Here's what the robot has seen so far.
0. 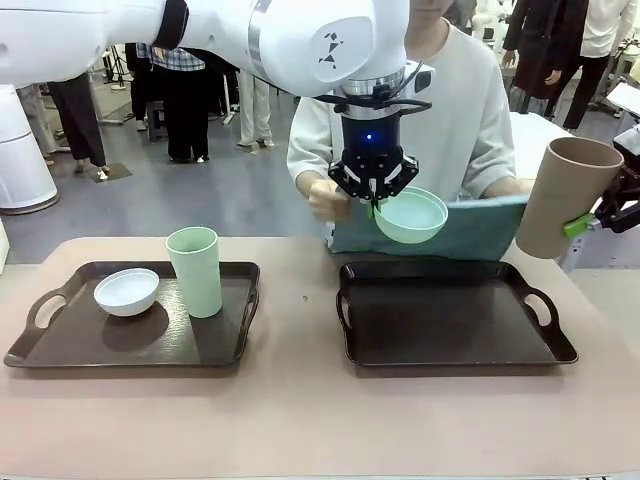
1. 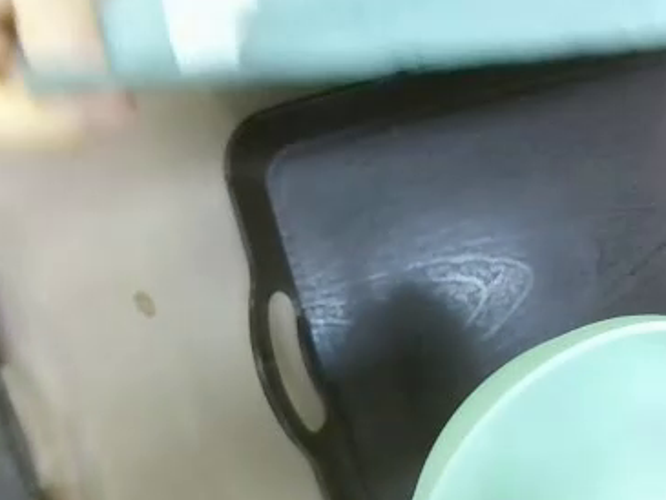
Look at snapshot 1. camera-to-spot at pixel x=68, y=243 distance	380 mm.
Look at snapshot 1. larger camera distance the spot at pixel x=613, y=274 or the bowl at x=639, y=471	The spot at pixel x=613, y=274.
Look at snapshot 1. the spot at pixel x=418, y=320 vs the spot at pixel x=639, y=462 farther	The spot at pixel x=418, y=320.
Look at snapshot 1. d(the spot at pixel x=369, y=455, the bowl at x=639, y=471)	249 mm.
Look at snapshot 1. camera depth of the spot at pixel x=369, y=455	379 mm.
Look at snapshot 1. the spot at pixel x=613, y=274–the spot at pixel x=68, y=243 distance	336 mm.
